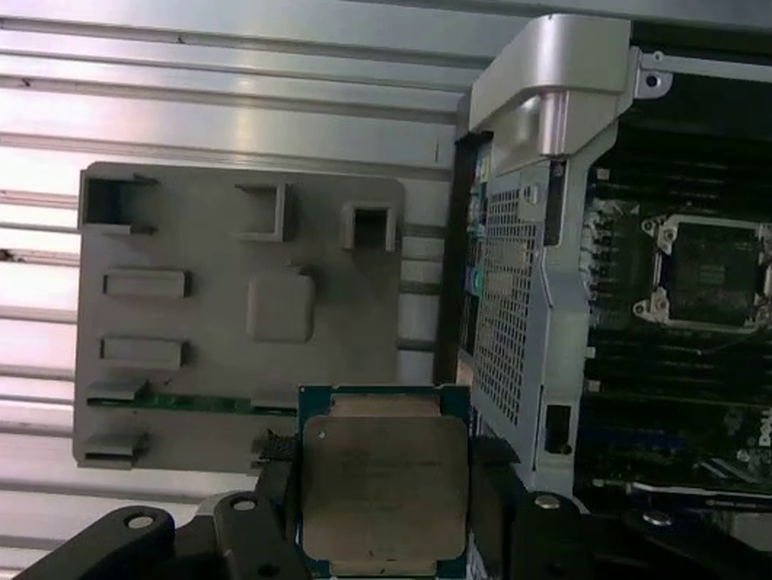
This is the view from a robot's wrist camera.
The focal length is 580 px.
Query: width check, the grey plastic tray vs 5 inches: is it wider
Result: yes
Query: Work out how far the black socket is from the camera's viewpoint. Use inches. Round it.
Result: 15
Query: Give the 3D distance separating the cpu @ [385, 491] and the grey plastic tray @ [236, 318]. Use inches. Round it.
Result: 10
